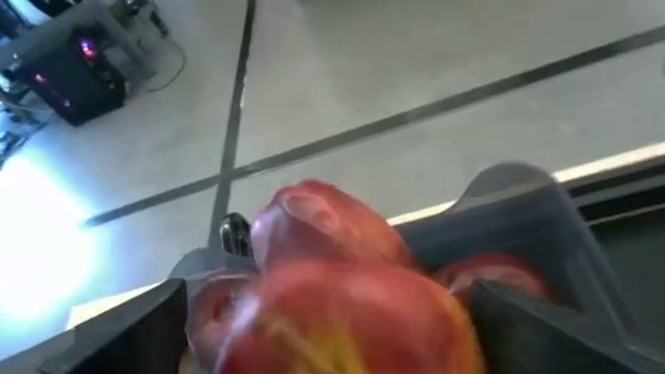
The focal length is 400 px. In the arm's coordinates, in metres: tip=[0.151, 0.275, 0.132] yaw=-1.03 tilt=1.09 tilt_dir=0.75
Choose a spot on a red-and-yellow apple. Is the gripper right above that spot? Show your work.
Red-and-yellow apple: pixel (342, 352)
Where the gripper would land: (331, 295)
Error right in the image ≈ 0.007 m
Error up in the image ≈ -0.026 m
Image right, in the arm's axes = (cos(yaw), sin(yaw)) = (cos(-1.03), sin(-1.03)) = (0.515, -0.857)
Image up, in the arm's axes = (-sin(yaw), cos(yaw)) = (0.857, 0.515)
Move = error right · image right + error up · image up = 0.007 · (0.515, -0.857) + (-0.026) · (0.857, 0.515) = (-0.019, -0.019) m
Target = tip + move = (0.151, 0.275) + (-0.019, -0.019) = (0.132, 0.256) m
Length of the move = √((-0.019)² + (-0.019)²) = 0.027 m
Lined up (within 0.02 m)? 0.027 ≥ 0.02, so no
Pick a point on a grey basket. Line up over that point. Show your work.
Grey basket: pixel (526, 202)
Where the gripper would land: (331, 295)
Error right in the image ≈ 0.074 m
Error up in the image ≈ 0.065 m
Image right, in the arm's axes = (cos(yaw), sin(yaw)) = (cos(-1.03), sin(-1.03)) = (0.515, -0.857)
Image up, in the arm's axes = (-sin(yaw), cos(yaw)) = (0.857, 0.515)
Move = error right · image right + error up · image up = 0.074 · (0.515, -0.857) + 0.065 · (0.857, 0.515) = (0.094, -0.030) m
Target = tip + move = (0.151, 0.275) + (0.094, -0.030) = (0.245, 0.245) m
Length of the move = √(0.094² + (-0.030)²) = 0.099 m
Already lined up (within 0.02 m)? 0.099 ≥ 0.02, so no
